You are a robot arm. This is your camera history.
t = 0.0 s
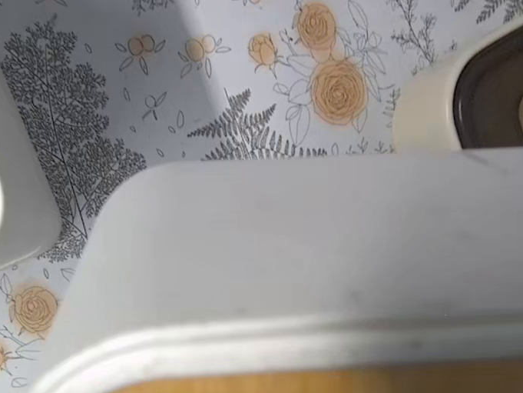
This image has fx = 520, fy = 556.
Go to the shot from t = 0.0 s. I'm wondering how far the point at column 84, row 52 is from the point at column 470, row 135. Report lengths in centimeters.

Best guess: 23.3 cm.

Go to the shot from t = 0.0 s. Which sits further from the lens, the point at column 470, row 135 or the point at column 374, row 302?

Farther: the point at column 470, row 135

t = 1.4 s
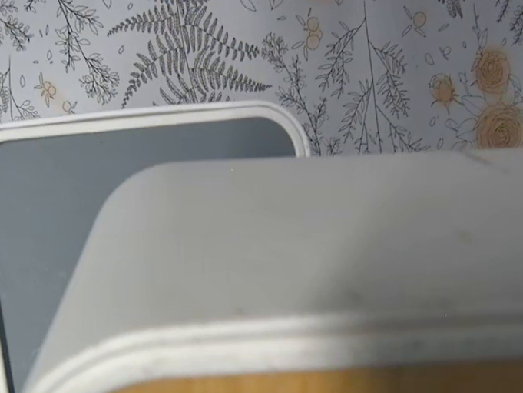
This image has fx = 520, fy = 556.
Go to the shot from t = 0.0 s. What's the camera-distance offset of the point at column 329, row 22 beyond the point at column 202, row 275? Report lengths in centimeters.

About 31.1 cm.

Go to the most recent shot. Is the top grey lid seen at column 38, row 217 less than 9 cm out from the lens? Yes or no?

no

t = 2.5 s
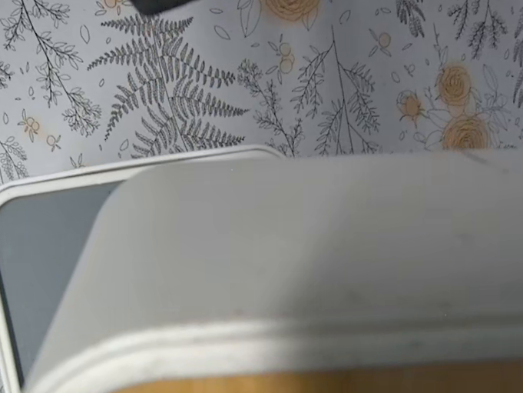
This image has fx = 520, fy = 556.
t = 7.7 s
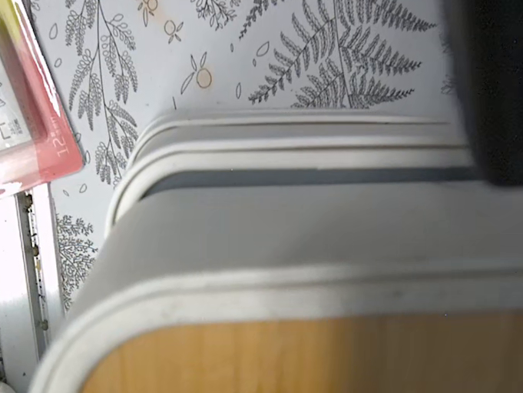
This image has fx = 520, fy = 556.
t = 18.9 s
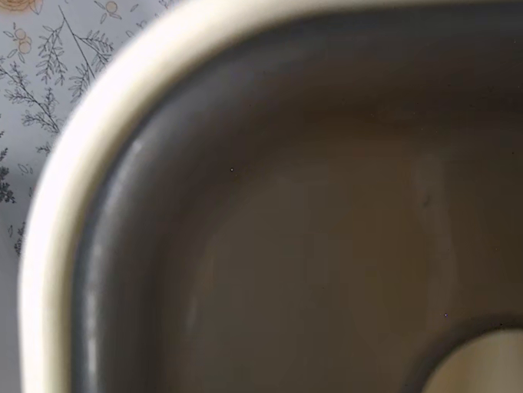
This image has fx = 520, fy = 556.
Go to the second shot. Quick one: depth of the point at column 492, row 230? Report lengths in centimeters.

7.9 cm from the camera.

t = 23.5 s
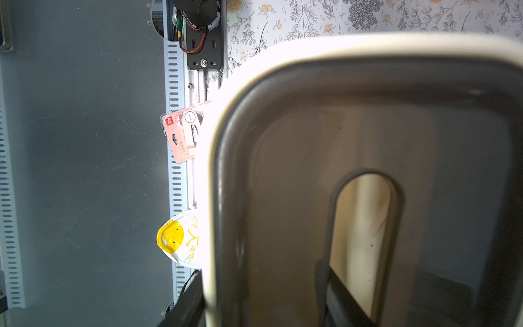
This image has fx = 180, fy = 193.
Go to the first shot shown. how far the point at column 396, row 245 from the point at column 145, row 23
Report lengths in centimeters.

The distance is about 30.1 cm.

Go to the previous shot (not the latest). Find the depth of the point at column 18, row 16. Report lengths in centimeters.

Estimated at 43.6 cm.

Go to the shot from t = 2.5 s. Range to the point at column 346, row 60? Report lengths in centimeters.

41.4 cm or so.

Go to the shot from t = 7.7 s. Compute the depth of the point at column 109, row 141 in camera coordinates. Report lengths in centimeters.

Close to 28.4 cm.

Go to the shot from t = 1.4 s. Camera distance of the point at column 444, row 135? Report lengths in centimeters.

It's roughly 40.9 cm from the lens.

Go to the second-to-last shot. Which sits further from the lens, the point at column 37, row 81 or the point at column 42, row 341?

The point at column 37, row 81 is further away.

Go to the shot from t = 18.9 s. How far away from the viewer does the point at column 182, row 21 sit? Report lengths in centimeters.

Approximately 6.1 cm.

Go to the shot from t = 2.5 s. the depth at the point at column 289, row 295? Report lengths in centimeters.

Approximately 6.1 cm.

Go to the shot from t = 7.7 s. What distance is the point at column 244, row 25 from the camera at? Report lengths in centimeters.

It's 28.8 cm away.

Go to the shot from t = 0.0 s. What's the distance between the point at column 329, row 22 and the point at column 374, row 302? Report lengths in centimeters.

Best guess: 33.9 cm.

